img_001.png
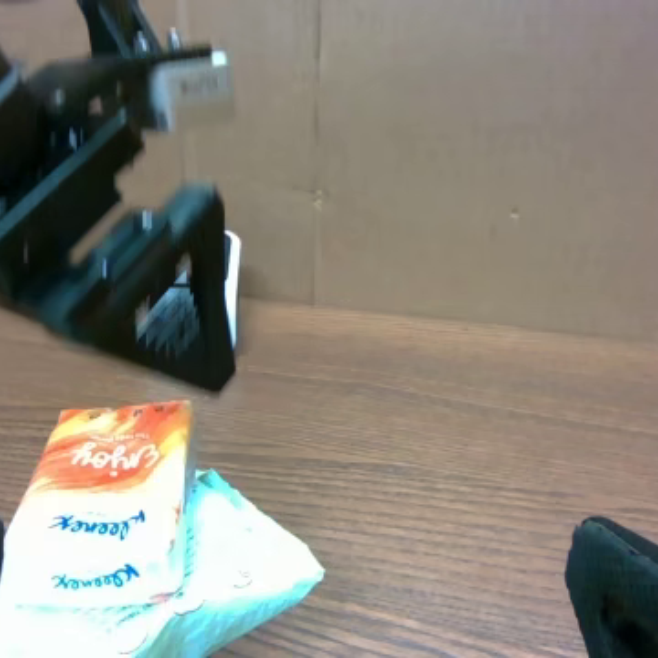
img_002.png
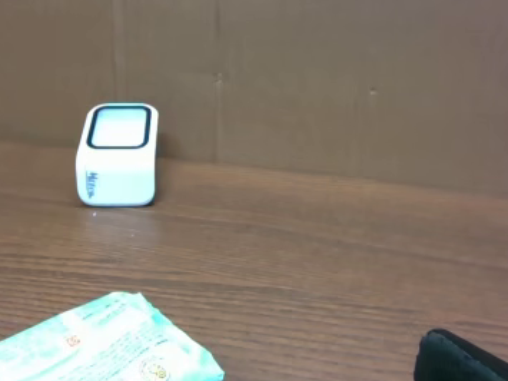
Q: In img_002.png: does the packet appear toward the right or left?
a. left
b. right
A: a. left
